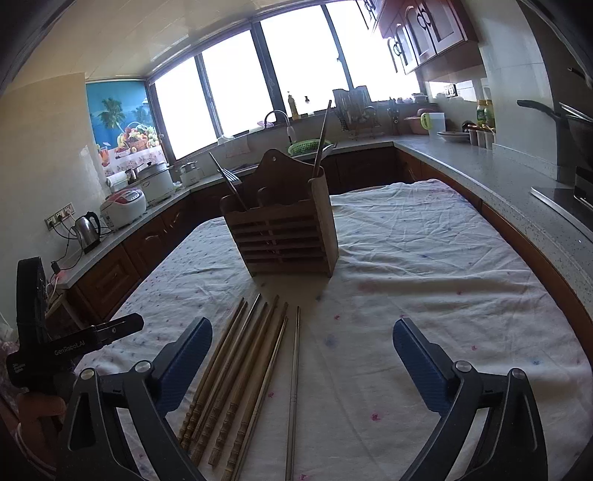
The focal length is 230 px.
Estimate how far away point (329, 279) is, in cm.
31.9
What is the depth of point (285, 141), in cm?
170.3
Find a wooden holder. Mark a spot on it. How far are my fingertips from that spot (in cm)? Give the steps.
Where the fingertips would meet: at (303, 316), depth ≈ 12.9 cm
Wooden holder: at (285, 232), depth ≈ 30.9 cm
Ahead = object depth - fingertip depth = 30.9 - 12.9 = 18.0 cm
Right of the fingertips ≈ -2.3 cm
Down from the fingertips ≈ -6.5 cm
Total distance = √(ahead² + right² + down²) = √(18.0² + (-2.3)² + (-6.5)²) = 19.3 cm
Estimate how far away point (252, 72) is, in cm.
158.1
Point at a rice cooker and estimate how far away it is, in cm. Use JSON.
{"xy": [124, 206], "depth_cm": 100.9}
